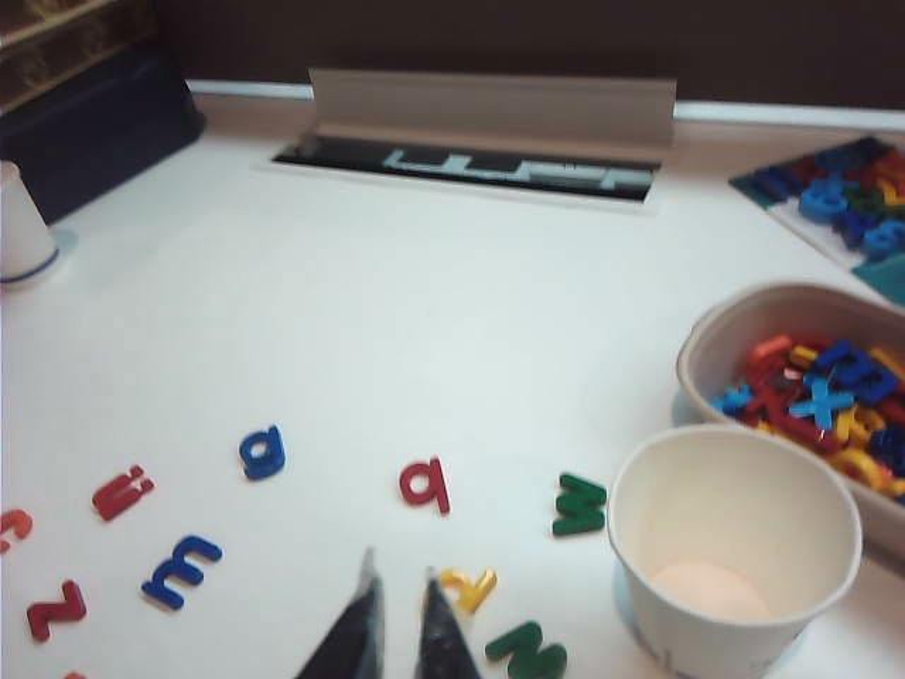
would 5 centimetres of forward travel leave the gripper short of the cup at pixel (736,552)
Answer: Yep
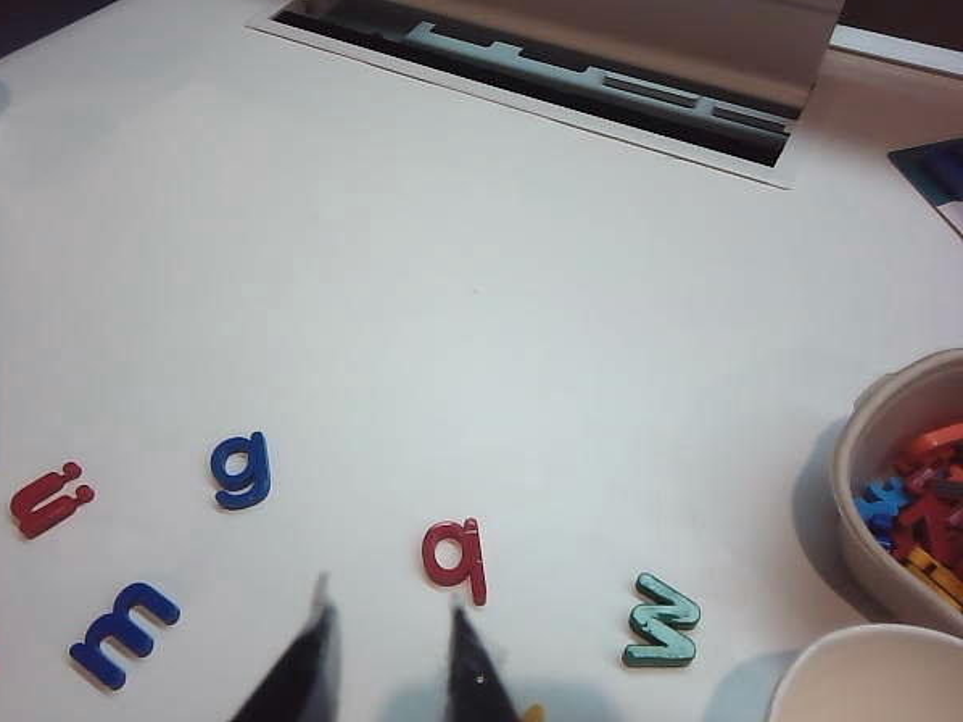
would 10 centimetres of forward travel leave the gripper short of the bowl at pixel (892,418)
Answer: Yep
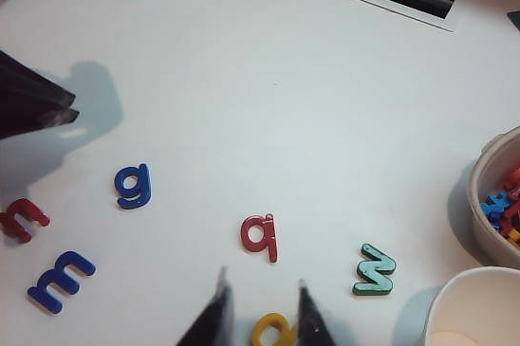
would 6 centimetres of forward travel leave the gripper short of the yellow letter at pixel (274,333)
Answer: Yep
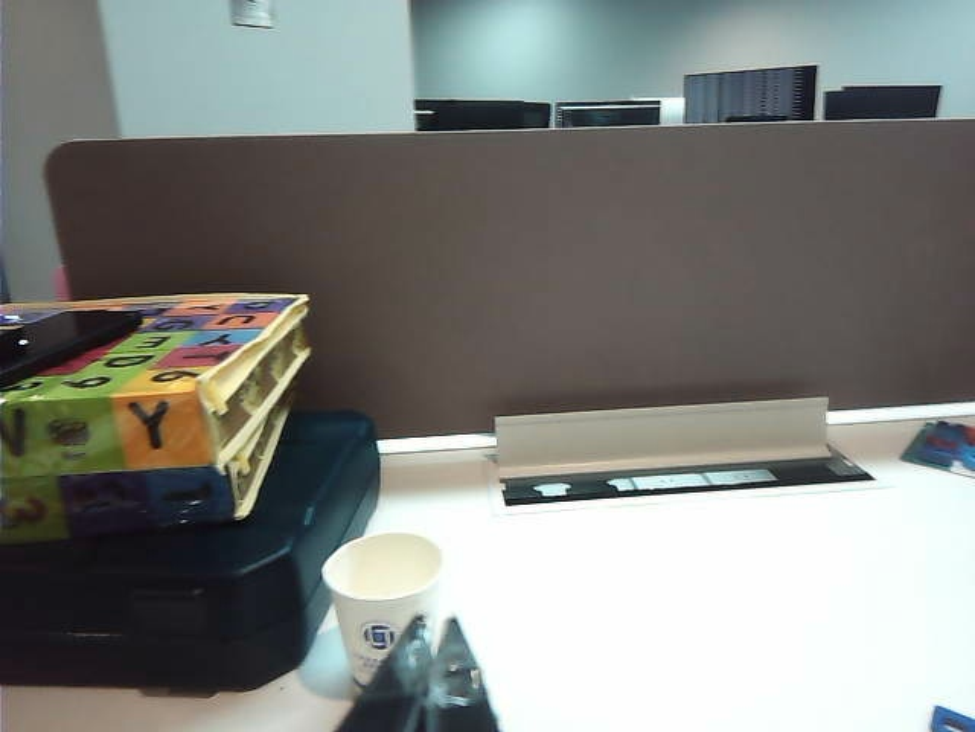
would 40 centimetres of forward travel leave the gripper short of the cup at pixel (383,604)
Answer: Nope
